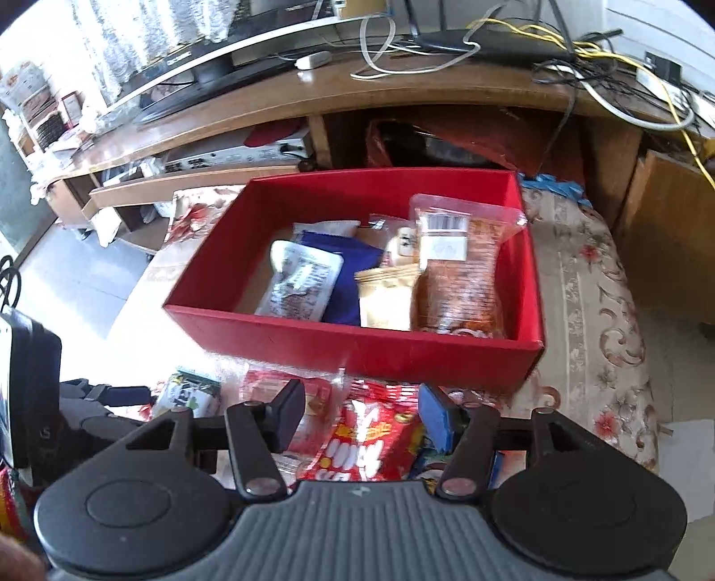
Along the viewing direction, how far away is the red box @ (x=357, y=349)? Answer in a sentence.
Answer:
That's 8.4 in.
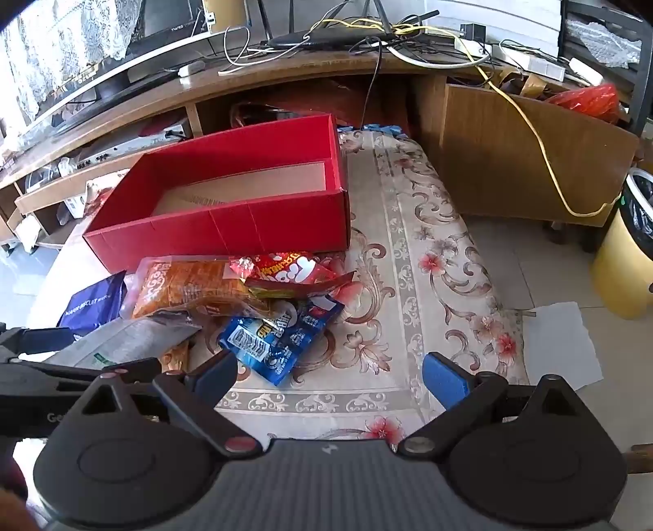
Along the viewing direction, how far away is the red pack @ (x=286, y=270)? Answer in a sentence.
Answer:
That's 9.1 in.
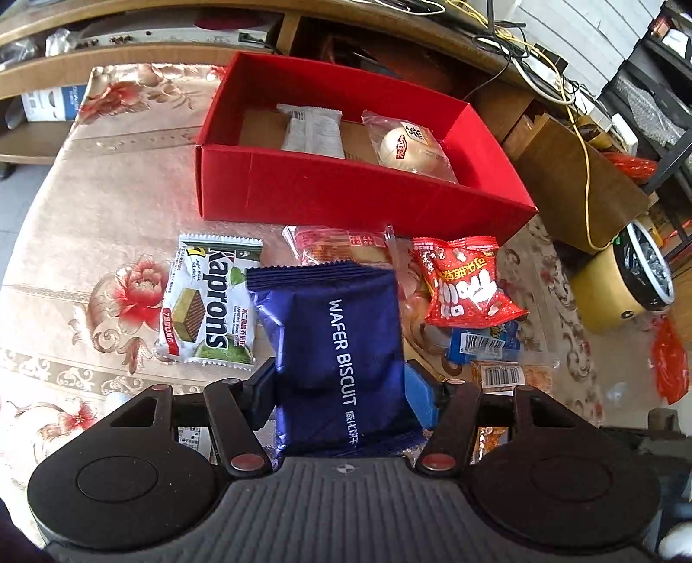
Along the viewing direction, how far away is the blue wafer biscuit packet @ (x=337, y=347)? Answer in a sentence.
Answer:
That's 5.5 in.
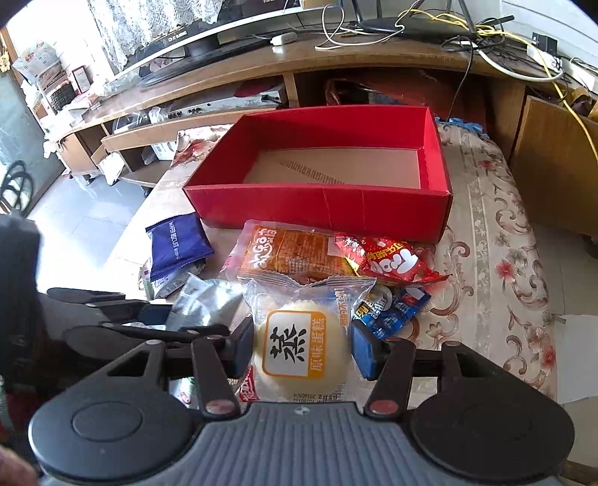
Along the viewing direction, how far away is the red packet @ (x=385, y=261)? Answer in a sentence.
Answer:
That's 8.7 in.
